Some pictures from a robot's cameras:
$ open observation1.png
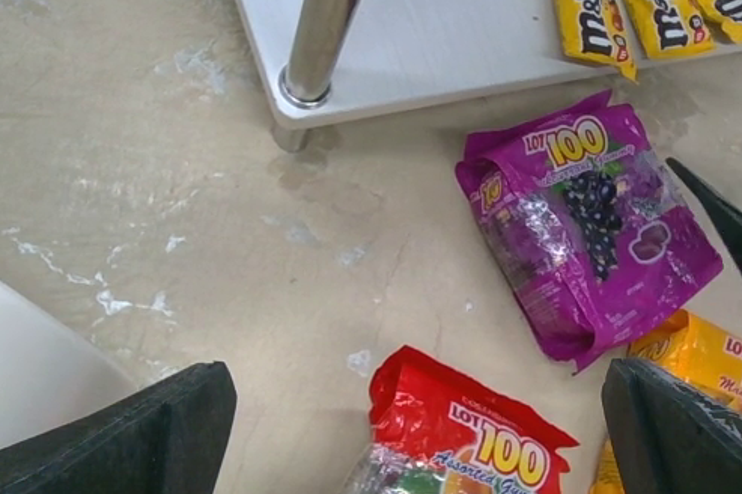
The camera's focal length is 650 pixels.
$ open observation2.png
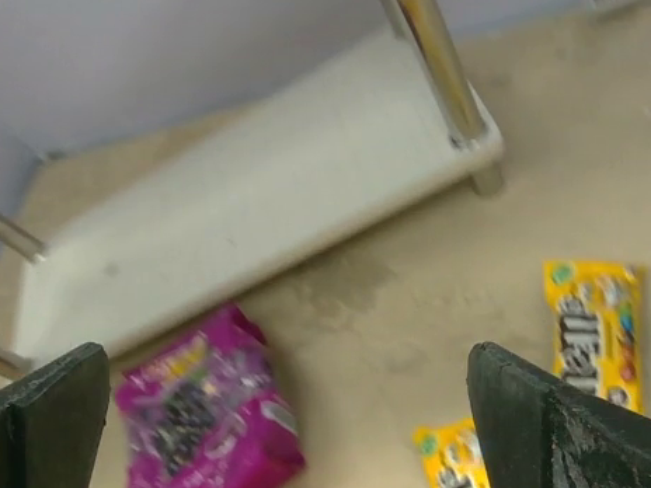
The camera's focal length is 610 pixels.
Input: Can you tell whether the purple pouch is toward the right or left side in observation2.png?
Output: left
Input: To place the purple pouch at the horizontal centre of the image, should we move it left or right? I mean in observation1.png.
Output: left
